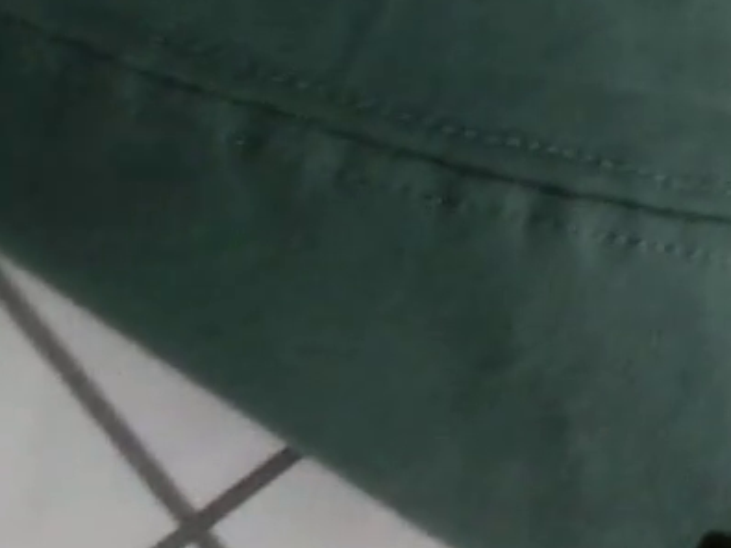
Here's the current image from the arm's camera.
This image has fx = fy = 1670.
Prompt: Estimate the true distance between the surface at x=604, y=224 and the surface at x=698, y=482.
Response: Straight line: 3.9 cm.

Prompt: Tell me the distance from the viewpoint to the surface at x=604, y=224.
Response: Roughly 20.6 cm.

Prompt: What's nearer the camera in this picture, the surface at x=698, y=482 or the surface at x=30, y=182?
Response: Going with the surface at x=30, y=182.

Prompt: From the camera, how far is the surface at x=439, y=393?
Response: The depth is 20.8 cm.

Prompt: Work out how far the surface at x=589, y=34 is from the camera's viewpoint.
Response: I'd estimate 20.1 cm.

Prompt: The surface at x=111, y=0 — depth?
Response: 18.3 cm or so.

